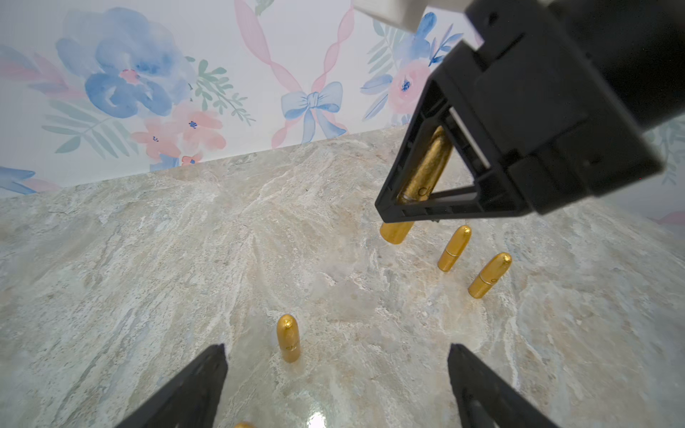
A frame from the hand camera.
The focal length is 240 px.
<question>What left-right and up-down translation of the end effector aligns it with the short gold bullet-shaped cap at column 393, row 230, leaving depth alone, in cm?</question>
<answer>3.6 to the right, then 1.0 up</answer>
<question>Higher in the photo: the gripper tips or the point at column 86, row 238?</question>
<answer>the point at column 86, row 238</answer>
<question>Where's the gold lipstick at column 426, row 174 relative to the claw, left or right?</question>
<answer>right</answer>
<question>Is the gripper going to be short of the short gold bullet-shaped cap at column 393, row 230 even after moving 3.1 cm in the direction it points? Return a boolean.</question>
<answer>true</answer>
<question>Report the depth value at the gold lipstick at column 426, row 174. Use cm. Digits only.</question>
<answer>12.8</answer>
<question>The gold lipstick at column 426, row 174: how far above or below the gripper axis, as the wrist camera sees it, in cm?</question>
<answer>4.9 up</answer>
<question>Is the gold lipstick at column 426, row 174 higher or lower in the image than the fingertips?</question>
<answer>higher</answer>
